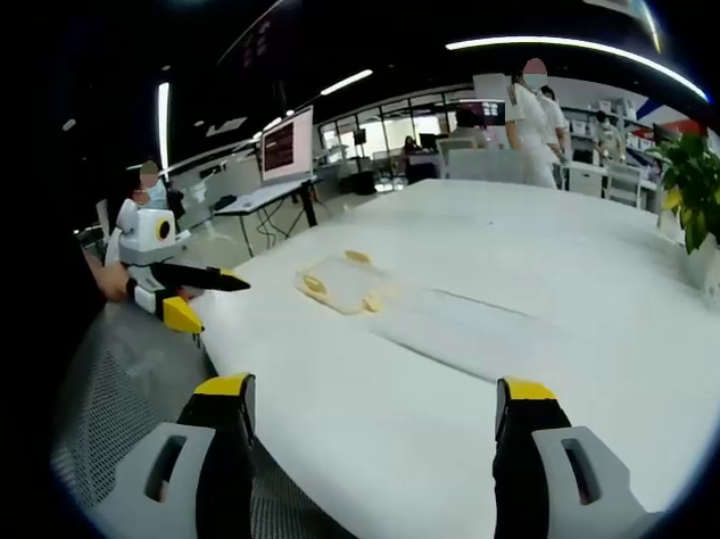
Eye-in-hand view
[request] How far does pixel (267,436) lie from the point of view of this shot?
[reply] 17.7 cm
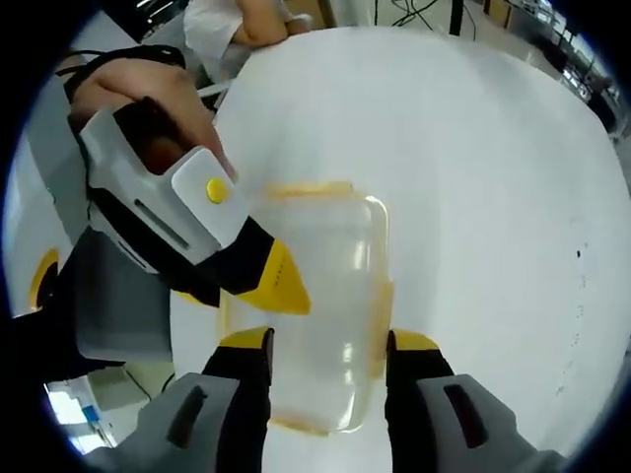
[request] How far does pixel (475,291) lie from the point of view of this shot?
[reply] 15.6 cm
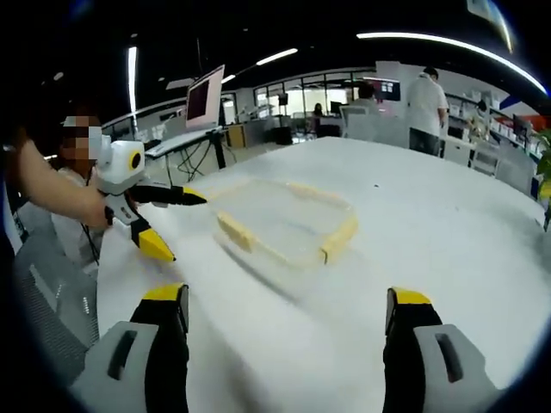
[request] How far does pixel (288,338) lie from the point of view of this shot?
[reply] 13.6 cm
